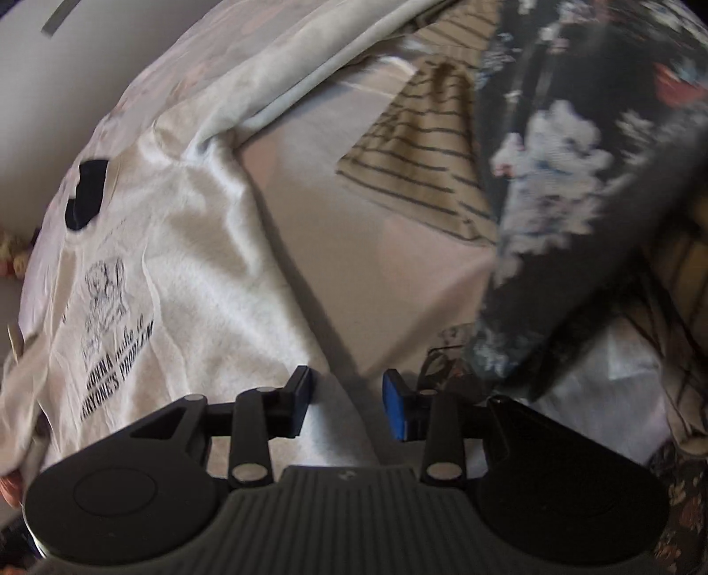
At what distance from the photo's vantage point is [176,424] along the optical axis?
7.6 centimetres

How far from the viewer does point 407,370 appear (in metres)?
0.173

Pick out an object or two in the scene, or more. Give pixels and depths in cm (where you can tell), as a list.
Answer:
- sweatshirt (177,265): 27.1 cm
- dark floral fabric (553,185)
- striped beige cloth (421,159): 18.3 cm

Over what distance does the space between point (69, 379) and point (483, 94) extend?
583mm

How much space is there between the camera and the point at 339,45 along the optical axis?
21.1 centimetres

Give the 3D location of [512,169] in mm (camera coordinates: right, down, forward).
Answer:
(65, -51, 113)

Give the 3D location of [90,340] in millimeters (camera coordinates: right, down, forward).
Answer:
(-343, 57, 341)

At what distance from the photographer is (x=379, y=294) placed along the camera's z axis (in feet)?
0.626

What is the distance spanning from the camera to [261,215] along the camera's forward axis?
0.814ft

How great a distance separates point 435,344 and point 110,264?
15.99 inches

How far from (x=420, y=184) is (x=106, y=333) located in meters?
0.376

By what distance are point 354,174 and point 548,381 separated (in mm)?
167

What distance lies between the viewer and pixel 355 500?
49mm

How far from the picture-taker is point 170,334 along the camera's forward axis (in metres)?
0.256

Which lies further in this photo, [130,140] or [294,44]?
[130,140]

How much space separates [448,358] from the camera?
15.9cm

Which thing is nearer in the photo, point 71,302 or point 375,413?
point 375,413

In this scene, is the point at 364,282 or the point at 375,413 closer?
the point at 375,413
